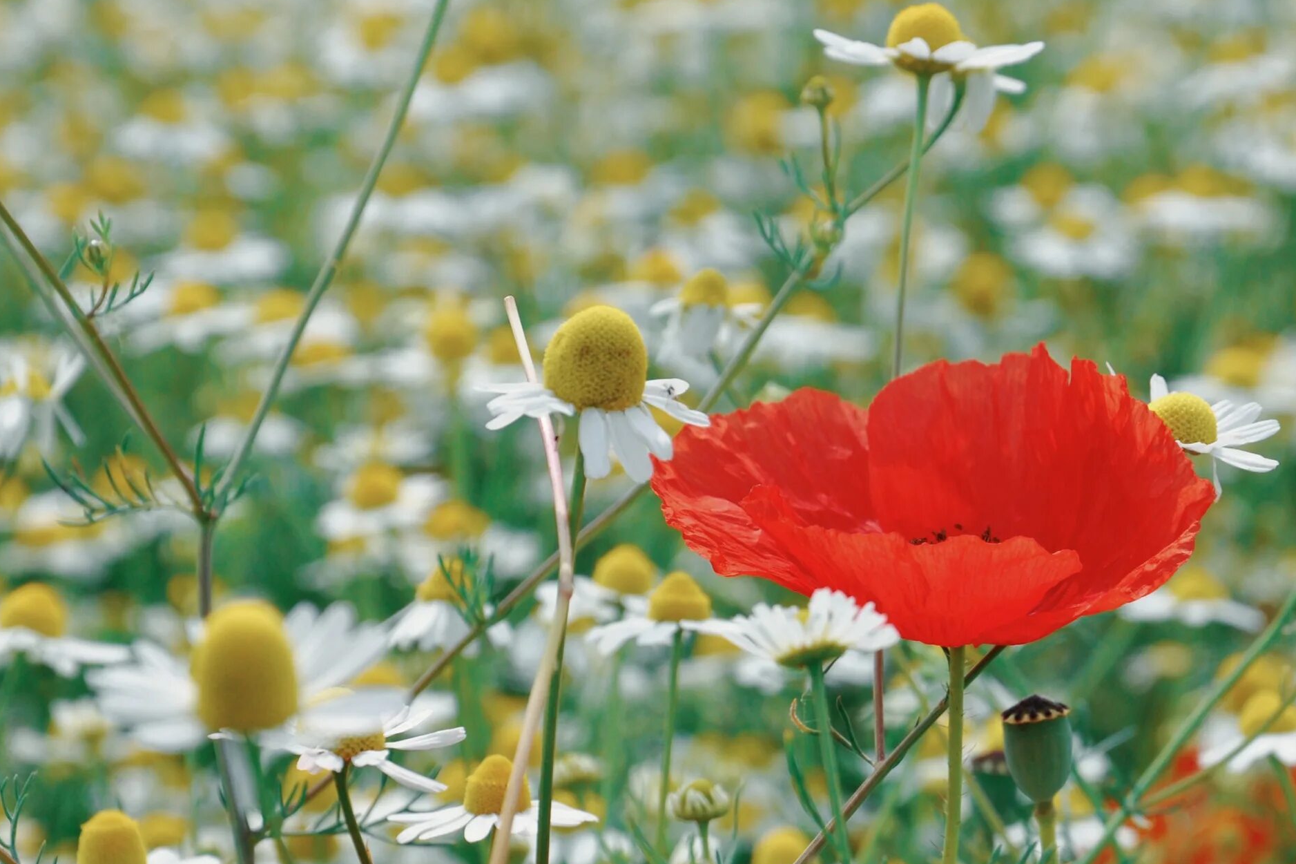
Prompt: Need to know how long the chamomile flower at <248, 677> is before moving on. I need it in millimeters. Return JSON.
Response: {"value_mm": 29}

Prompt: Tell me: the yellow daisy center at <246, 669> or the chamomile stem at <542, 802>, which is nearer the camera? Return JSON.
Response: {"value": "yellow daisy center"}

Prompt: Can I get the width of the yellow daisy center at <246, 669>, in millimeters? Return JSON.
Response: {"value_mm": 10}

